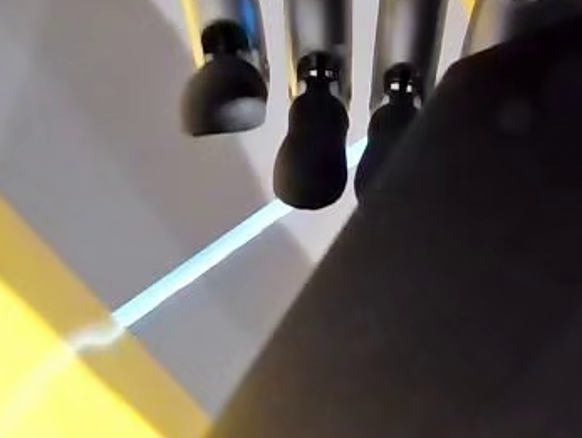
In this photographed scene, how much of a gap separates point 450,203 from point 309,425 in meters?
0.026

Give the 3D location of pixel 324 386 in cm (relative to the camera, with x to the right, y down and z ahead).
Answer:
(0.3, 1.6, 5.0)

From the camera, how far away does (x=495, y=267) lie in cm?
4.9

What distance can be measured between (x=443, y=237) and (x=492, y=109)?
0.65 inches

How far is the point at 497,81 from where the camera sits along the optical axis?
59 millimetres

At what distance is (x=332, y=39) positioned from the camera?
12.0 cm

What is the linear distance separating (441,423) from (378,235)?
0.80 inches

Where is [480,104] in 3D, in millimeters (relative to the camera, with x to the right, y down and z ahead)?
(22, -13, 58)

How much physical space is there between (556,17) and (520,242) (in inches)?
1.18

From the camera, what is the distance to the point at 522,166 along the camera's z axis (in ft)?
0.171

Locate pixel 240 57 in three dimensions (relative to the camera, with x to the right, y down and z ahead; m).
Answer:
(-0.012, -0.040, 0.129)

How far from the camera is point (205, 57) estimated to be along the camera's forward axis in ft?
0.432

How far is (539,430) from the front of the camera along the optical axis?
41 millimetres

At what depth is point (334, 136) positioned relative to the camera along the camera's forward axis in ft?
0.416

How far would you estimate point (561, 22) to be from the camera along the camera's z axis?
59 millimetres

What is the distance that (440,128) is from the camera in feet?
0.199

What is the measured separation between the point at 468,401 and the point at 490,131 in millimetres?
28
